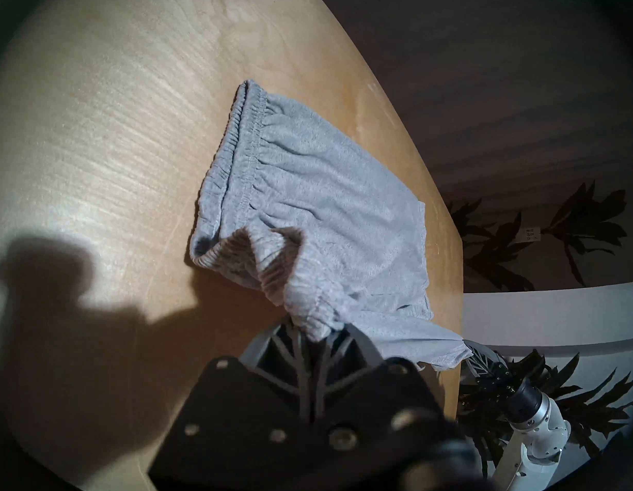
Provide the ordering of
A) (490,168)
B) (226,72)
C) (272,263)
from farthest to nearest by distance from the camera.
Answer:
(490,168), (226,72), (272,263)

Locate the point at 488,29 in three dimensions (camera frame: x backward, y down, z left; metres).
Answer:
(-0.624, -0.698, -0.554)

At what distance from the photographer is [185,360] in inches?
5.42

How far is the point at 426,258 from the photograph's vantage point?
48.3 centimetres

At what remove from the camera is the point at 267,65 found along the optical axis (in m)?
0.21

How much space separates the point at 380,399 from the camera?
63mm

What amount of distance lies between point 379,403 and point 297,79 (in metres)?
0.28

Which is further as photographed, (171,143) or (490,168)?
(490,168)

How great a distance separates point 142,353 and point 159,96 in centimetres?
14.9

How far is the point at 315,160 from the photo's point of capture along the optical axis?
9.48 inches

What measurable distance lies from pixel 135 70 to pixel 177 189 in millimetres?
78

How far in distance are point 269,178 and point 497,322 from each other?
1089 mm

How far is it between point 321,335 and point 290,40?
0.28m

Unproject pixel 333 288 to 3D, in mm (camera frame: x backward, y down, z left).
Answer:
(-110, 19, -7)

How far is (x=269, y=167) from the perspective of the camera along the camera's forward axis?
193mm

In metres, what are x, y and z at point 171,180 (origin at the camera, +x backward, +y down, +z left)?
(-0.142, -0.038, 0.086)

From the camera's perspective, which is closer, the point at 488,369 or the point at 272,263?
the point at 272,263

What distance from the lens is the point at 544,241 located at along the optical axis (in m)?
1.15

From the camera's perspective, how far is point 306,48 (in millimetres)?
256

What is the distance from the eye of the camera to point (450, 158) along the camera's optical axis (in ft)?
3.90

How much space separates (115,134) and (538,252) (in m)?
1.67

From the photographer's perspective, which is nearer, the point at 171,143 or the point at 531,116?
the point at 171,143

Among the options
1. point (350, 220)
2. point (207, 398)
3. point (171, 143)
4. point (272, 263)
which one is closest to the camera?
point (207, 398)
